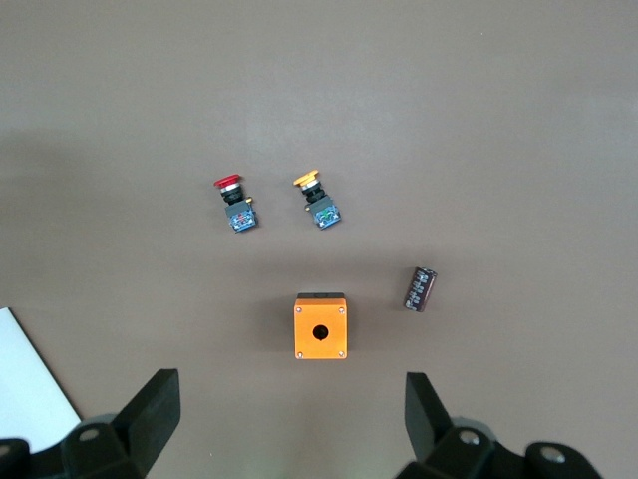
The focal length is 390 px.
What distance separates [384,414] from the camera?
24.32 inches

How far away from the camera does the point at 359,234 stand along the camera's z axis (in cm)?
57.3

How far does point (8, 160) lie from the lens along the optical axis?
1.851ft

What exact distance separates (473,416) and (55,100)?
79.5 centimetres

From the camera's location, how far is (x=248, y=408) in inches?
24.41

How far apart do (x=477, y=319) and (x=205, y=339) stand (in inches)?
16.61

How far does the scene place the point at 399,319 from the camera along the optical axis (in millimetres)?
593

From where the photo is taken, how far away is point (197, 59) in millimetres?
538

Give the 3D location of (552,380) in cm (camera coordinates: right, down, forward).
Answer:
(36.6, 22.1, 60.4)

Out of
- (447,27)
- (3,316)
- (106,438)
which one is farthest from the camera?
(3,316)

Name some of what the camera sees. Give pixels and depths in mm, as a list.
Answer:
- red button [232,206]: 544 mm

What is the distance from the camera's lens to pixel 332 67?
53.7 centimetres

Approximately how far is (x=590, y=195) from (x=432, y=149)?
0.244 meters

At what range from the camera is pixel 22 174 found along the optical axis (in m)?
0.567

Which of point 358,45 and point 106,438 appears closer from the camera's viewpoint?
point 106,438

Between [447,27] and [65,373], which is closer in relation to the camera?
[447,27]

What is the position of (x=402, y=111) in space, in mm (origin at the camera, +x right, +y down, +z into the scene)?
(114, -184, 545)

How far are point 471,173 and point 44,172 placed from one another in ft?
2.058
